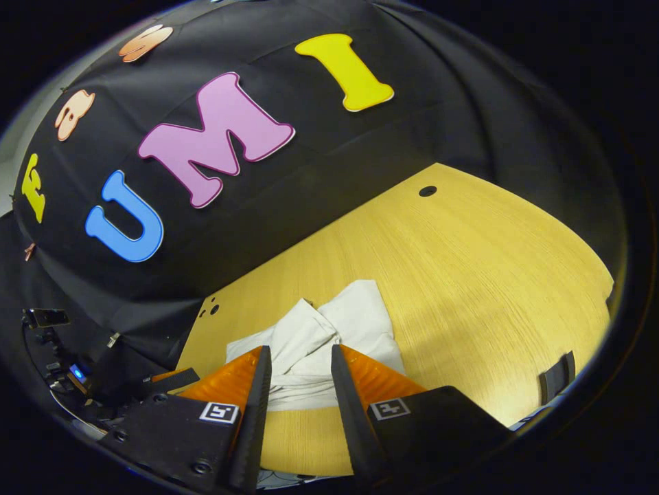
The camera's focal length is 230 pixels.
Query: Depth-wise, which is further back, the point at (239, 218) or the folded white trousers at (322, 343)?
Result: Measured from the camera, the farther of the point at (239, 218) and the folded white trousers at (322, 343) is the point at (239, 218).
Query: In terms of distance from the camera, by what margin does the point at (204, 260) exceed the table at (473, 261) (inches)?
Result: Compared with the table at (473, 261), the point at (204, 260) is farther from the lens by 14.1 in.
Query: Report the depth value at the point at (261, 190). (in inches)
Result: The point at (261, 190) appears at a camera distance of 23.9 in.
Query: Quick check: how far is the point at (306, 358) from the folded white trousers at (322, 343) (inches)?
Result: Between the point at (306, 358) and the folded white trousers at (322, 343), the distance is 1.6 in.
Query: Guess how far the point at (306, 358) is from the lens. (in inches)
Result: In camera coordinates, the point at (306, 358) has a depth of 13.0 in.
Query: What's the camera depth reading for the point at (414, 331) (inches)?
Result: The point at (414, 331) appears at a camera distance of 11.5 in.
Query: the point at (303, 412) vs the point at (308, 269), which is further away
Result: Looking at the point at (303, 412) and the point at (308, 269), the one further back is the point at (308, 269).
